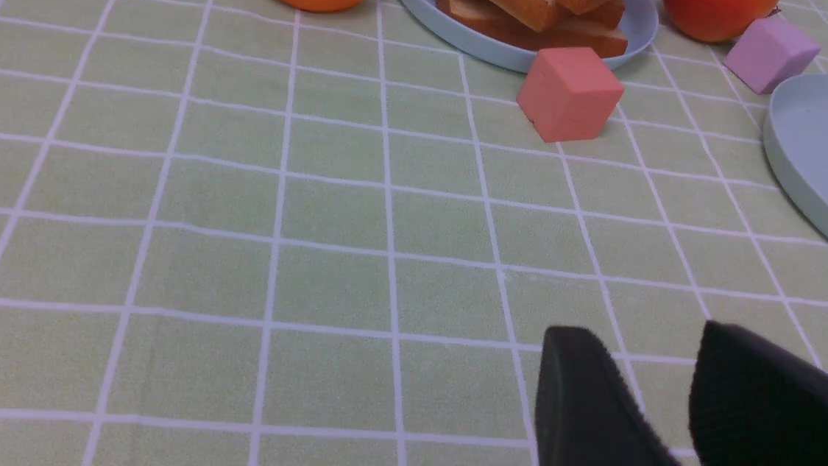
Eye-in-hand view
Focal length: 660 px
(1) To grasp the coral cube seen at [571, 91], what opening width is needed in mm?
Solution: Approx. 47 mm.
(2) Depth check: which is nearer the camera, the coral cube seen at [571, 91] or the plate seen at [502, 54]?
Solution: The coral cube.
